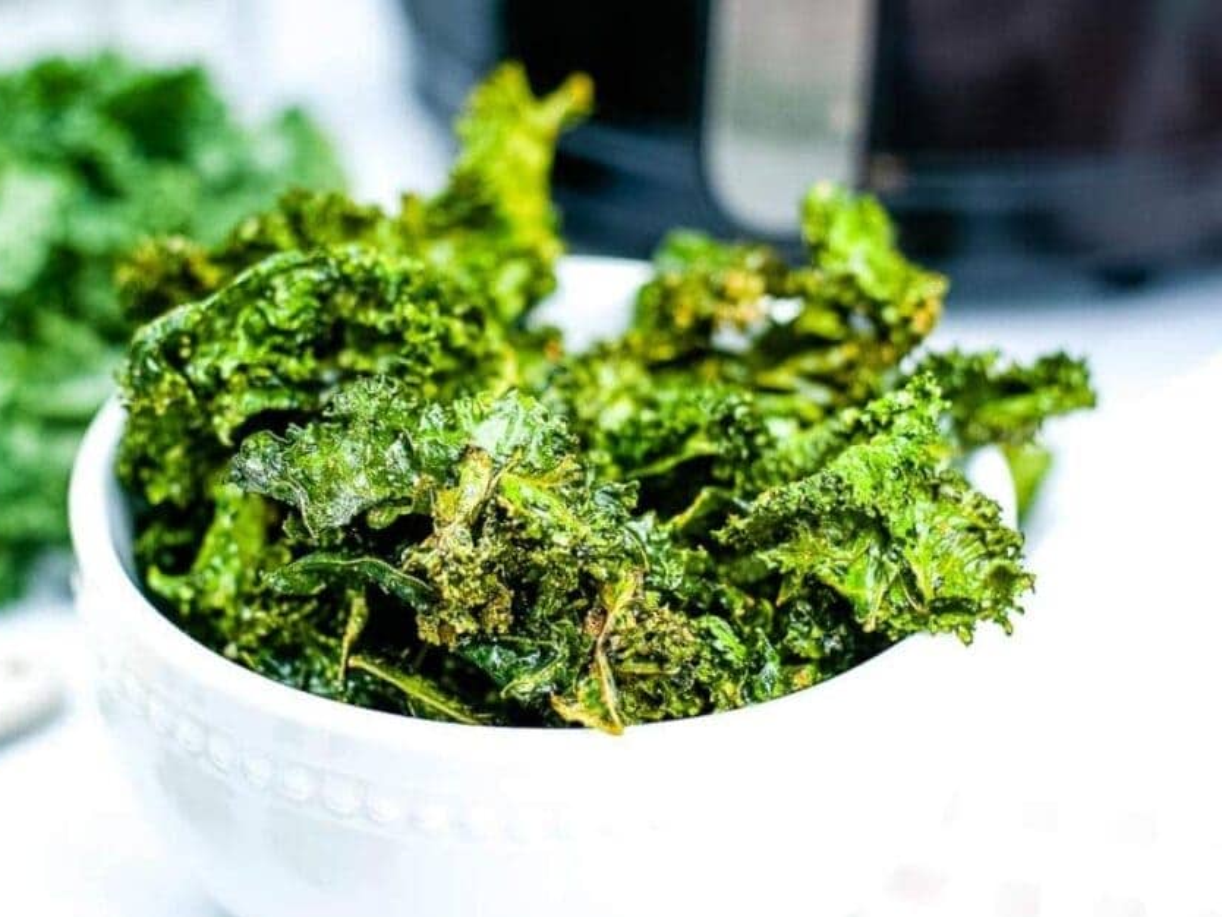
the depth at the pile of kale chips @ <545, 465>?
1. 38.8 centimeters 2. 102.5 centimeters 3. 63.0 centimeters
1
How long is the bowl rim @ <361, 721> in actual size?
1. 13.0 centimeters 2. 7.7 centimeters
1
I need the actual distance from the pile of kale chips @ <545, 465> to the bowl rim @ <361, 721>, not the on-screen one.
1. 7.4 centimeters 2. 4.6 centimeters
2
